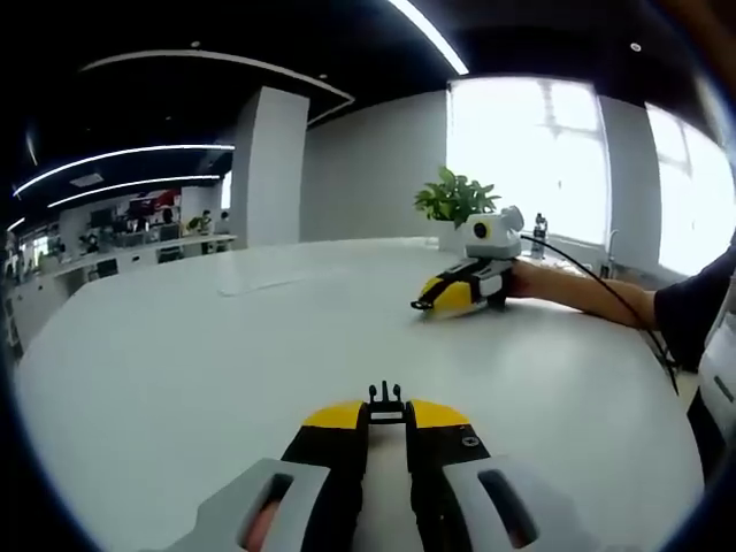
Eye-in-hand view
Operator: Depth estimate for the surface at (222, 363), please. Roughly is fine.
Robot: 7 inches
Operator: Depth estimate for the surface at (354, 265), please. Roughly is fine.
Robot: 23 inches
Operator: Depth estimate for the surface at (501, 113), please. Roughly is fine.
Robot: 74 inches
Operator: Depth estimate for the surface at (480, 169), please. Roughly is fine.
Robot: 89 inches
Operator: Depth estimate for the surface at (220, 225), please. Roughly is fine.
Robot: 164 inches
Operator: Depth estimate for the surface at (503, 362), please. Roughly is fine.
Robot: 8 inches
